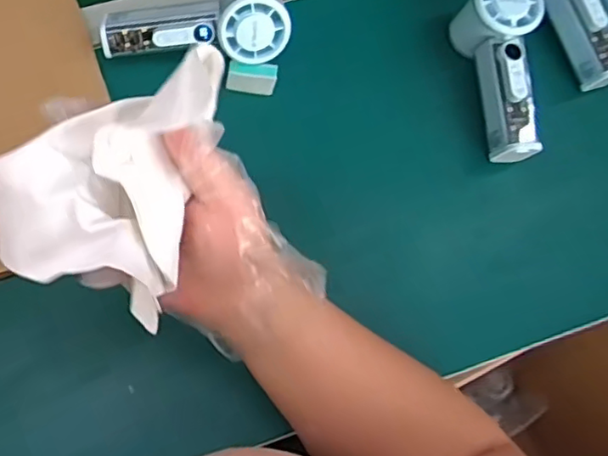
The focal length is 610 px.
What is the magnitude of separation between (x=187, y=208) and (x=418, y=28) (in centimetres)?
39.0

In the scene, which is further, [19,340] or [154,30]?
[19,340]

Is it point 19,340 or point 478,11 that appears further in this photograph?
point 19,340

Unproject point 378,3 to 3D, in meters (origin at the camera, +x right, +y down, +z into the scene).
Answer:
(0.072, -0.231, 0.633)

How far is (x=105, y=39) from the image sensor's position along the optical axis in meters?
0.47

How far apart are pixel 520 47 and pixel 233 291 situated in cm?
34.8

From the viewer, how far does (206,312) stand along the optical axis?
13.60 inches

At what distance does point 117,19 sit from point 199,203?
247 millimetres

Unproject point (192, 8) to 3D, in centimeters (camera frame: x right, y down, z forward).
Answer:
(-9.2, -17.9, 47.7)

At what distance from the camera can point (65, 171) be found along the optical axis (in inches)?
10.40

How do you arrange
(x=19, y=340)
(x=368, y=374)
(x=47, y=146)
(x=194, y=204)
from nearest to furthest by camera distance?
(x=47, y=146), (x=194, y=204), (x=368, y=374), (x=19, y=340)

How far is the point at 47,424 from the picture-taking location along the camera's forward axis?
0.59m

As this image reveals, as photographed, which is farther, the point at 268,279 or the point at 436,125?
the point at 436,125

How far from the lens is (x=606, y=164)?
654mm

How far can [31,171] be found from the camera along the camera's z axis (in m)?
0.26

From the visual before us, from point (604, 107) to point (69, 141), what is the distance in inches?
21.30

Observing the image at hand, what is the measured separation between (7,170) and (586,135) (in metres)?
0.56

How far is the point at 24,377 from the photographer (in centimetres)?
58.7

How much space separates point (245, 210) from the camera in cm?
30.3

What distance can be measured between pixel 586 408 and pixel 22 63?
97.8 cm

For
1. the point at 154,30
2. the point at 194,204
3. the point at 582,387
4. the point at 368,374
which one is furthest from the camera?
the point at 582,387

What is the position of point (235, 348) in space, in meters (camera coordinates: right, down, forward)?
(-0.044, 0.072, 0.371)

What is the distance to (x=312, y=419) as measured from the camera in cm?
39.0
